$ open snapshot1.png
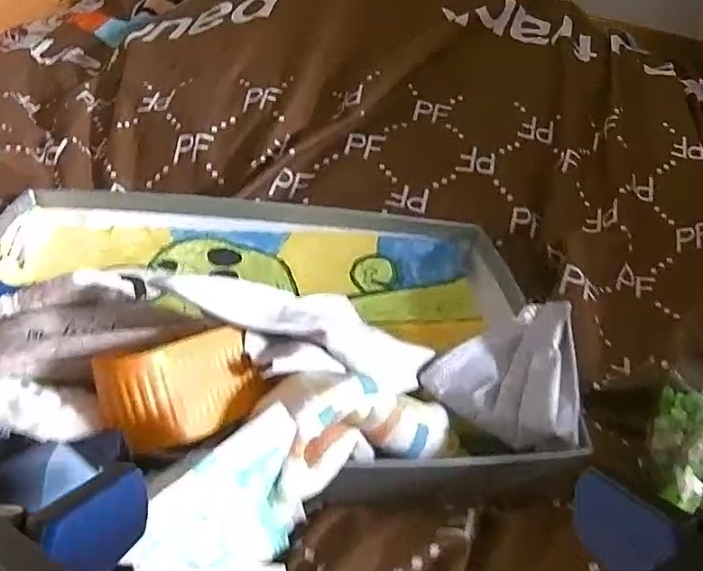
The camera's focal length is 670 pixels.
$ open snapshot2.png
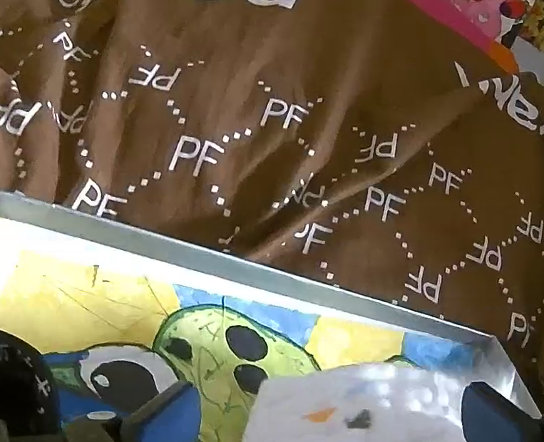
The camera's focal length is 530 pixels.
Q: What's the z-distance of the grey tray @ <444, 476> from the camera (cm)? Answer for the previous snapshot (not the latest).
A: About 29.7 cm
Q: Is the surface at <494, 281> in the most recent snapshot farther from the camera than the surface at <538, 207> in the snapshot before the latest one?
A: No
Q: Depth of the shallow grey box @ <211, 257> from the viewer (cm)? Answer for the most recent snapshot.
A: About 29.8 cm
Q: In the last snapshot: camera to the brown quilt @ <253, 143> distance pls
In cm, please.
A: About 38.7 cm
